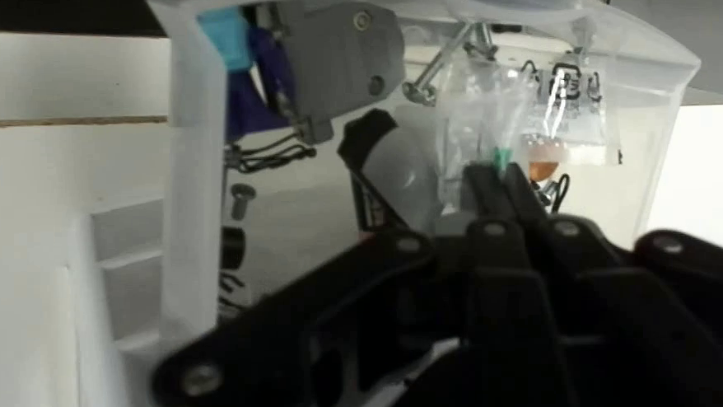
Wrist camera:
Query: Ranking the surface at x=647, y=11 and the surface at x=408, y=20 by distance from the camera, which comes out farther? Format: JSON
Result: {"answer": "surface at x=647, y=11"}
Query: depth of the surface at x=430, y=259
I need it in cm. Format: JSON
Result: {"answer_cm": 11.7}
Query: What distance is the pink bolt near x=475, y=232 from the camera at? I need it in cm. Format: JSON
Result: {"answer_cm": null}
Query: Where in the image can you see a bolt? Format: JSON
Result: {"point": [242, 200]}
